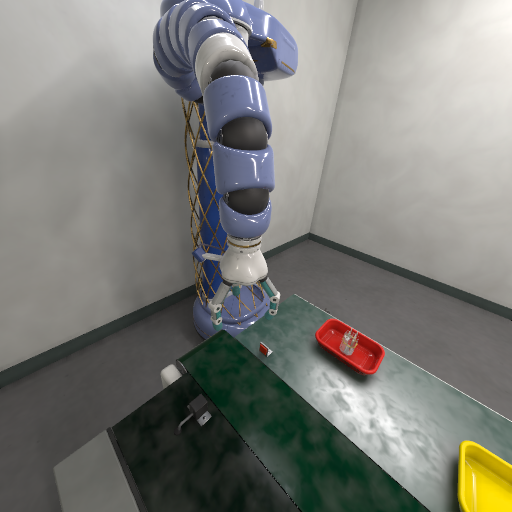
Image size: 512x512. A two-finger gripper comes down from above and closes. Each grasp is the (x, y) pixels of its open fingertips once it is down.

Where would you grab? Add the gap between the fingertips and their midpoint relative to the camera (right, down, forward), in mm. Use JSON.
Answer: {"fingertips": [[253, 346], [274, 358]], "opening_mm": 66, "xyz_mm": [20, 259, 602]}

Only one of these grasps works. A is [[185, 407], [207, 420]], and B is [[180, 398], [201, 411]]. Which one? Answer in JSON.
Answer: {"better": "A", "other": "finger_hits_object"}

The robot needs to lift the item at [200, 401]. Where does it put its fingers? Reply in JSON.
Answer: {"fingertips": [[181, 412], [216, 411]]}

